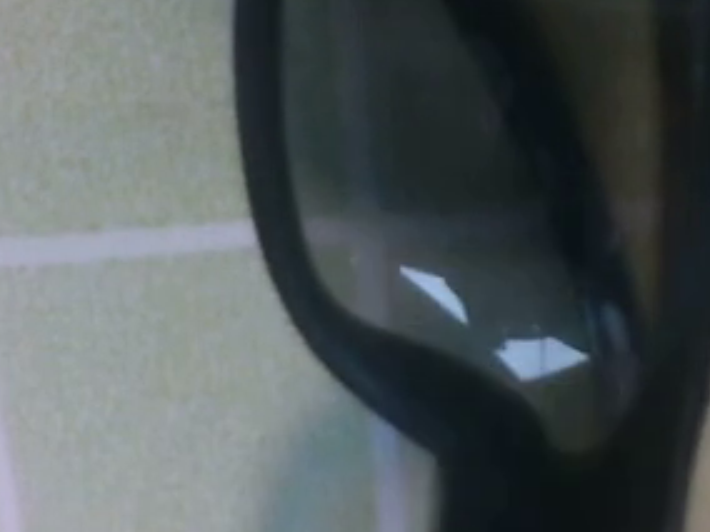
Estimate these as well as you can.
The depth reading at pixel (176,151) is 16 cm.
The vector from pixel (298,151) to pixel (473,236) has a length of 2 cm.
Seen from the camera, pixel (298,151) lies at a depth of 15 cm.
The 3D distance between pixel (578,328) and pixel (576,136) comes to 2 cm.
